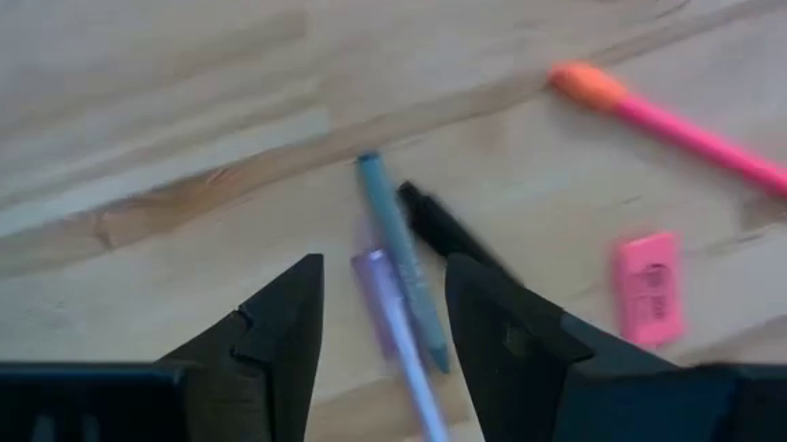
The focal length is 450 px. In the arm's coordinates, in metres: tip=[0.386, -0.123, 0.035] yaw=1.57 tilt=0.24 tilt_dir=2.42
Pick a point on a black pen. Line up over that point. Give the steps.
Black pen: pixel (438, 229)
Where the gripper would land: (360, 232)
Gap right in the picture: about 0.027 m
Gap up in the picture: about 0.001 m
Picture right, in the arm's axes = (cos(yaw), sin(yaw)) = (cos(1.57), sin(1.57)) = (0.001, 1.000)
Picture up, in the arm's axes = (-sin(yaw), cos(yaw)) = (-1.000, 0.001)
Move = gap right * picture right + gap up * picture up = 0.027 * (0.001, 1.000) + 0.001 * (-1.000, 0.001) = (-0.001, 0.027) m
Target = tip + move = (0.386, -0.123) + (-0.001, 0.027) = (0.385, -0.096) m
Length of the move = sqrt((-0.001)^2 + 0.027^2) = 0.027 m
Lined up to begin with (within 0.02 m)? 0.027 >= 0.02, so no
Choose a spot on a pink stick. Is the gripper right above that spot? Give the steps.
Pink stick: pixel (633, 107)
Where the gripper would land: (360, 232)
Gap right in the picture: about 0.096 m
Gap up in the picture: about 0.043 m
Picture right, in the arm's axes = (cos(yaw), sin(yaw)) = (cos(1.57), sin(1.57)) = (0.001, 1.000)
Picture up, in the arm's axes = (-sin(yaw), cos(yaw)) = (-1.000, 0.001)
Move = gap right * picture right + gap up * picture up = 0.096 * (0.001, 1.000) + 0.043 * (-1.000, 0.001) = (-0.043, 0.096) m
Target = tip + move = (0.386, -0.123) + (-0.043, 0.096) = (0.343, -0.027) m
Length of the move = sqrt((-0.043)^2 + 0.096^2) = 0.105 m
Lined up (within 0.02 m)? 0.105 >= 0.02, so no
